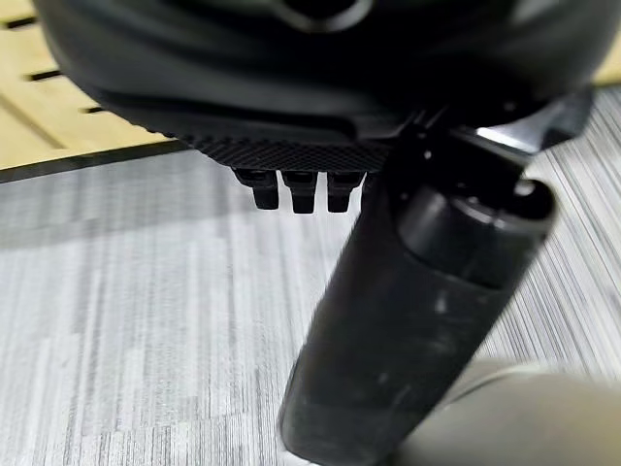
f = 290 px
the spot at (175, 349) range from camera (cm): 58.6
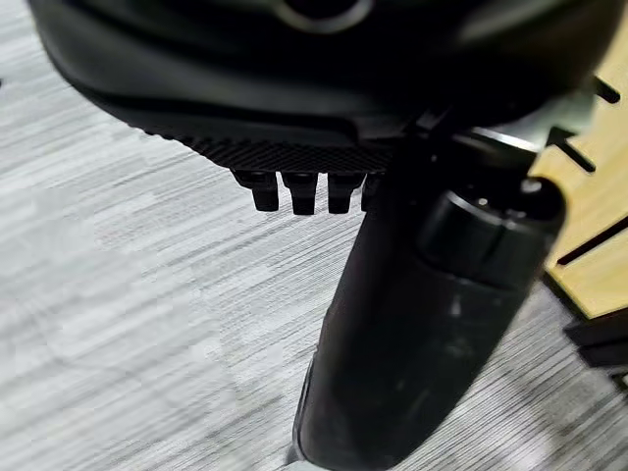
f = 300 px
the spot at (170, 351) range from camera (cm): 58.4
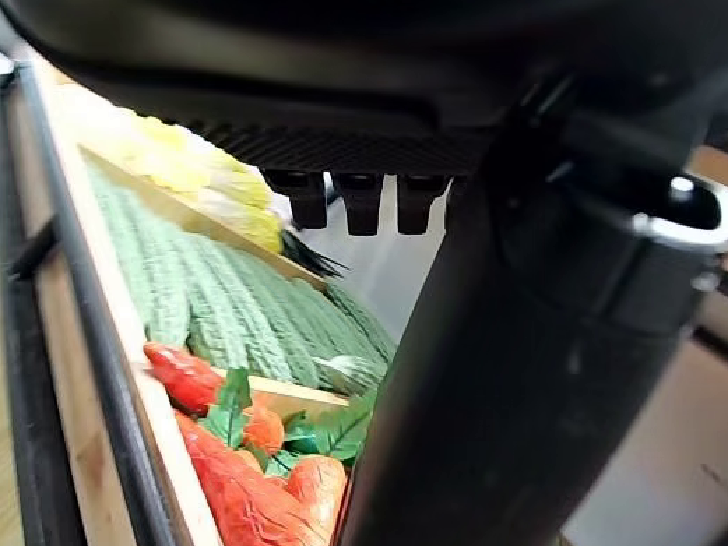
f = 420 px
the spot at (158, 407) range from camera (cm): 22.7
